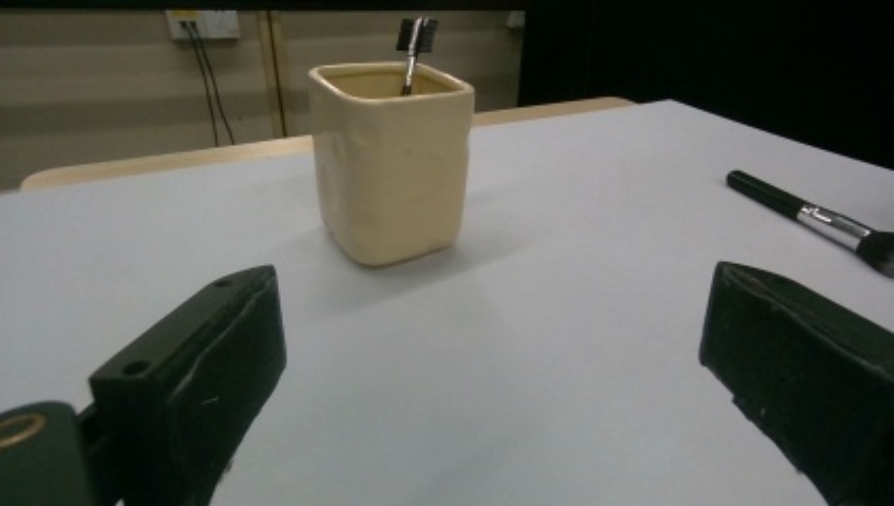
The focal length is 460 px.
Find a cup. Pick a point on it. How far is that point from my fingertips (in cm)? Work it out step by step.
Where the fingertips would meet: at (486, 283), depth ≈ 11.4 cm
Cup: at (393, 161), depth ≈ 25.2 cm
Forward = object depth − fingertip depth = 25.2 − 11.4 = 13.8 cm
Right of the fingertips ≈ -4.0 cm
Down from the fingertips ≈ -5.8 cm
Straight-line distance = √(forward² + right² + down²) = √(13.8² + (-4.0)² + (-5.8)²) = 15.5 cm
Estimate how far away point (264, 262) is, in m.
0.294
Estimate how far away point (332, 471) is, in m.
0.182
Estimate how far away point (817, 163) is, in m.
0.516
